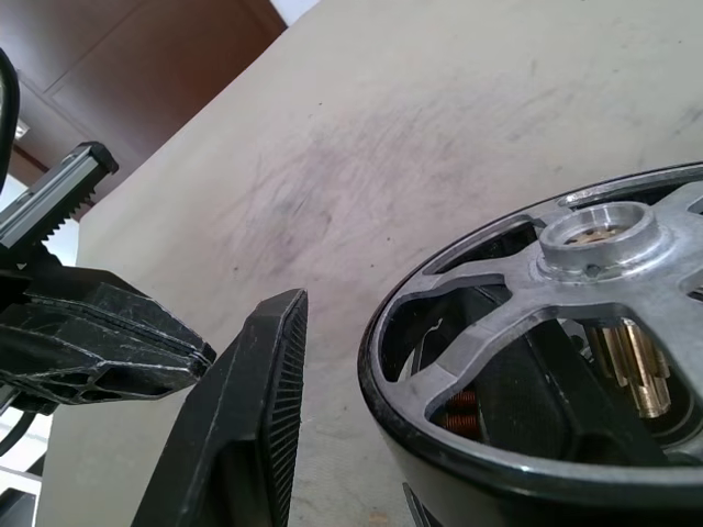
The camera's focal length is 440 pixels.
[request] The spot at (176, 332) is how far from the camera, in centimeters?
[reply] 9.6 centimeters
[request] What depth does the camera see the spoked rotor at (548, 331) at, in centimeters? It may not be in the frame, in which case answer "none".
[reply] 6.9 centimeters
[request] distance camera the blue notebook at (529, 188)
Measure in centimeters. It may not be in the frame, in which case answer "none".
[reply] none
